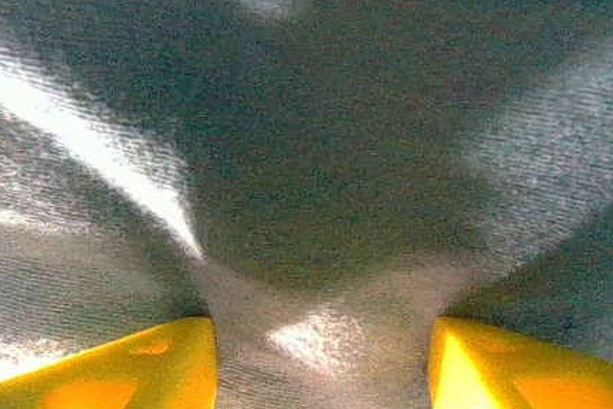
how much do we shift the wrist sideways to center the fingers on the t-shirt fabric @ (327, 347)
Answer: Right: 1 millimetre.
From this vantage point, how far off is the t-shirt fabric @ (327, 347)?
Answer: 97 millimetres.
